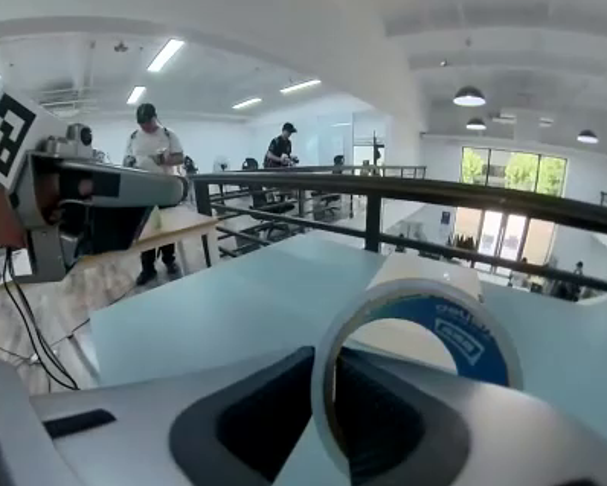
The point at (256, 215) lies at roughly 1329 mm from the camera.
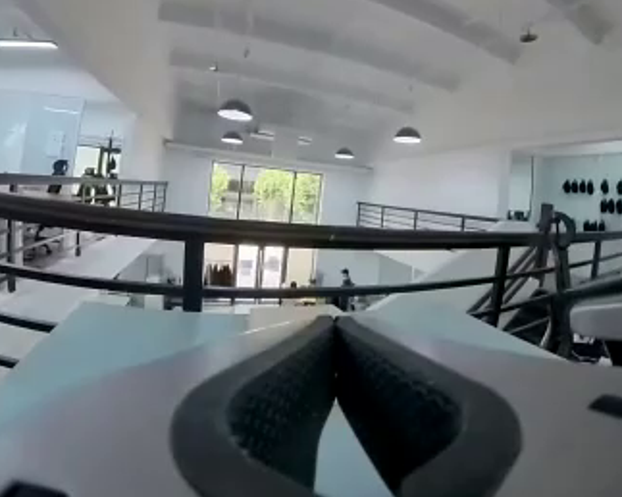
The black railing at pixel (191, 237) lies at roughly 838 mm from the camera.
